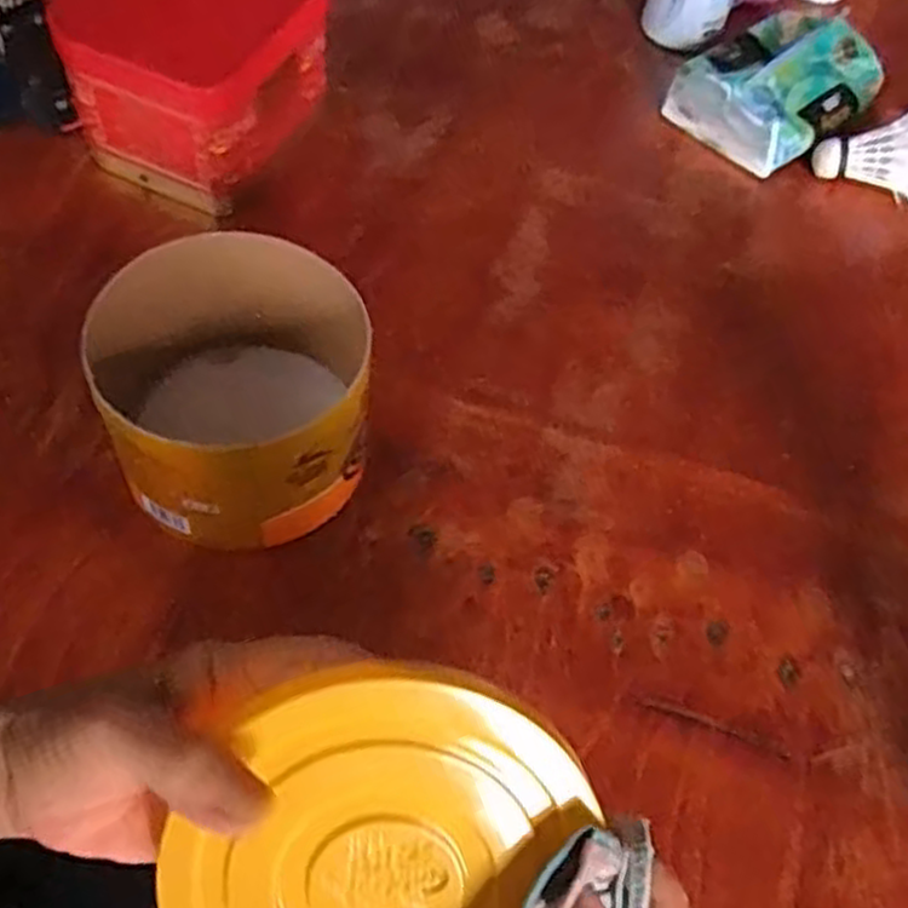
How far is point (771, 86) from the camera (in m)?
0.649
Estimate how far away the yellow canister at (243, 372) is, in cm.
47.7
